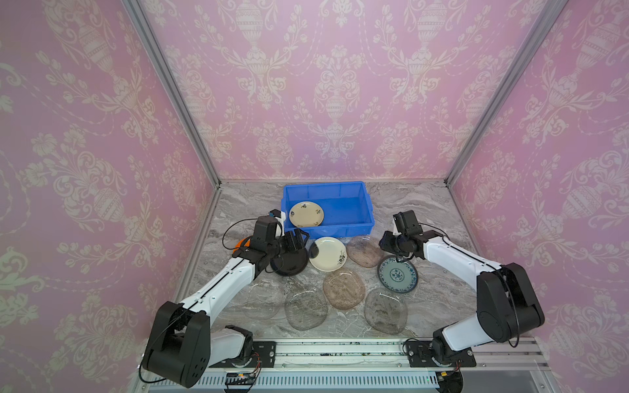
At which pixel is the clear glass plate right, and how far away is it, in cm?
(382, 305), 85.0 cm
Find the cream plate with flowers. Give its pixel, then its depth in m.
(326, 253), 0.977 m
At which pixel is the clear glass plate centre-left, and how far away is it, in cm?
(306, 309), 84.5 cm
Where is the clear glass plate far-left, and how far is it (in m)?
(264, 302), 0.861 m
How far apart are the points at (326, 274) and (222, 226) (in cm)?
50.4
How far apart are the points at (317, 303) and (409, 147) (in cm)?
78.5
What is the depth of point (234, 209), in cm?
113.2
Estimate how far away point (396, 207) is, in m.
1.138
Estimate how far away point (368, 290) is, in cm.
88.6
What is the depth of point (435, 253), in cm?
61.2
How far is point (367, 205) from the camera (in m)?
1.016
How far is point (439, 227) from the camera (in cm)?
106.1
